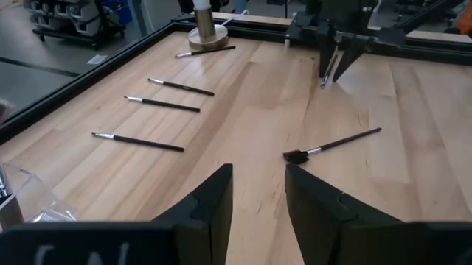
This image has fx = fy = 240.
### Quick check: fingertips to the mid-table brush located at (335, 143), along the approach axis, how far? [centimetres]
19.8 cm

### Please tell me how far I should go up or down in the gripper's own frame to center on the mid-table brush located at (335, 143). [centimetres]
down by 6.4 cm

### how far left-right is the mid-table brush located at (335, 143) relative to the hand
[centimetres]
right by 11.9 cm

